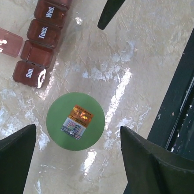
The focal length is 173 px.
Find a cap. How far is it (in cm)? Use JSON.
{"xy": [58, 113], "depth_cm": 14.3}
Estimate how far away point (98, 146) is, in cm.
25.2
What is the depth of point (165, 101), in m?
0.261
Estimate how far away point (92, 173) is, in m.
0.251
